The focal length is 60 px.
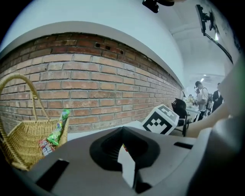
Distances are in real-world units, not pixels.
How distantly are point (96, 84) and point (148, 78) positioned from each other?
53.5cm

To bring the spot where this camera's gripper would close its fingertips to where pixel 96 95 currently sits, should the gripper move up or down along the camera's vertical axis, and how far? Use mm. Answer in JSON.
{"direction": "up", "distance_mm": 70}

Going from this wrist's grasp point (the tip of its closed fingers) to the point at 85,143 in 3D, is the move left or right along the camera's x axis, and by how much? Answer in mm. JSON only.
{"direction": "left", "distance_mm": 49}

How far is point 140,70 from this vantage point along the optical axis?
1.710ft

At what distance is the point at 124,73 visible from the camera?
0.442 metres

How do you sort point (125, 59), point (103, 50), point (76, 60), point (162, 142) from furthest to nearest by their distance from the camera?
point (125, 59) → point (103, 50) → point (76, 60) → point (162, 142)

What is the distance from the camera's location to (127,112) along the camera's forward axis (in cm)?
51.9

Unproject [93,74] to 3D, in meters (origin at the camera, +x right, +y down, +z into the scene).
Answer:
(-0.185, -0.157, 0.334)

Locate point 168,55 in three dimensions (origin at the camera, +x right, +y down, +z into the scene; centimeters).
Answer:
(64.6, -58.9, 56.4)

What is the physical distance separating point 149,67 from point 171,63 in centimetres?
43.6

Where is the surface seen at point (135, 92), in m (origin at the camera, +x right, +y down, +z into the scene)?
(0.123, -0.052, 0.527)

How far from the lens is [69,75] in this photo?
10.41 inches

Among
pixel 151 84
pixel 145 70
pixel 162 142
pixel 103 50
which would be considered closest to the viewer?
pixel 162 142

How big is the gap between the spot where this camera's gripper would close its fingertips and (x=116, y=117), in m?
0.378

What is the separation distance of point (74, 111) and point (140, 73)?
2.068 feet

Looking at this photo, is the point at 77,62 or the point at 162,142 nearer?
the point at 162,142

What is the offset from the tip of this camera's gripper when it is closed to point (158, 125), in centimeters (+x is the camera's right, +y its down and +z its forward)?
(7.3, 0.6, 0.1)

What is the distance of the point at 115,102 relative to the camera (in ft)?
1.454

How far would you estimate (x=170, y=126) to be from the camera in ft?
0.307

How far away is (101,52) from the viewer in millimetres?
329

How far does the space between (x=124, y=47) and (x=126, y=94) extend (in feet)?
1.363

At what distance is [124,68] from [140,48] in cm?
23.3

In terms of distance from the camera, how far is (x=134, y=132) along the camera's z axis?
0.080 metres

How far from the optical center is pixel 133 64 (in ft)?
1.548

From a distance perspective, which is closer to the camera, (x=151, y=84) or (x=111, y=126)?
(x=111, y=126)

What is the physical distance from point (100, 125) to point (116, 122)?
0.133 meters

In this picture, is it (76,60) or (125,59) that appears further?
(125,59)
